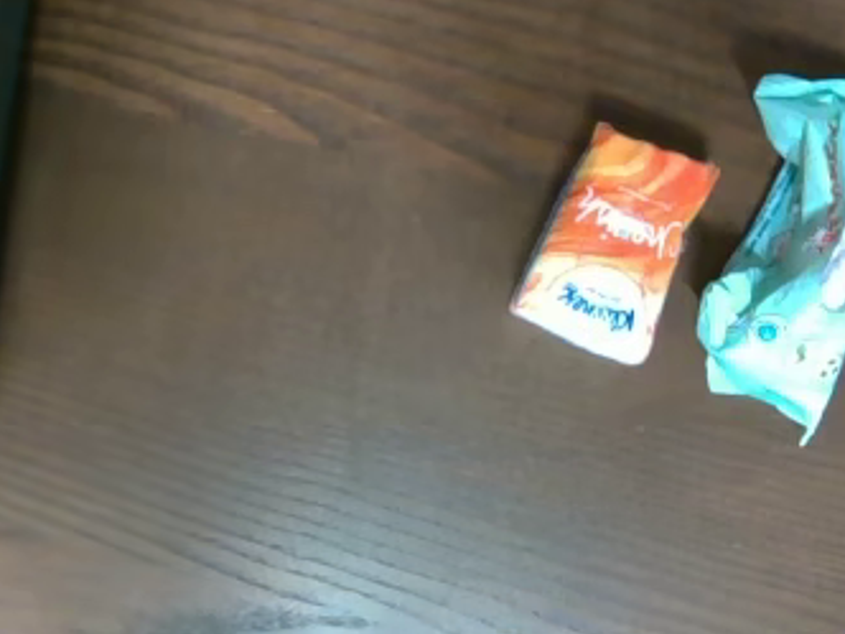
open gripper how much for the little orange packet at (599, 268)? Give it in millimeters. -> Probably around 45 millimeters.
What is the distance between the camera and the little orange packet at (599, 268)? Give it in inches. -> Roughly 11.2 inches from the viewpoint.
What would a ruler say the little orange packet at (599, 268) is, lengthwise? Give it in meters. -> Probably 0.072 meters.
